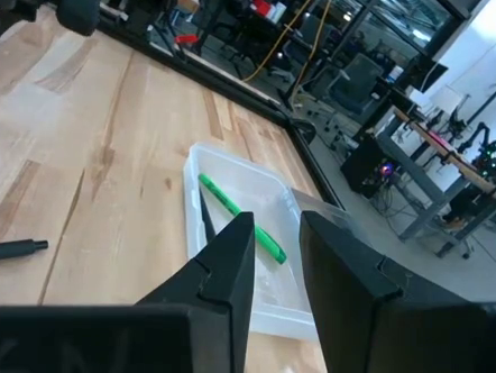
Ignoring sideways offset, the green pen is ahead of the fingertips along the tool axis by 23.5 centimeters.
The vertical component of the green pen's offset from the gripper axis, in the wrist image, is 14.2 centimeters down.
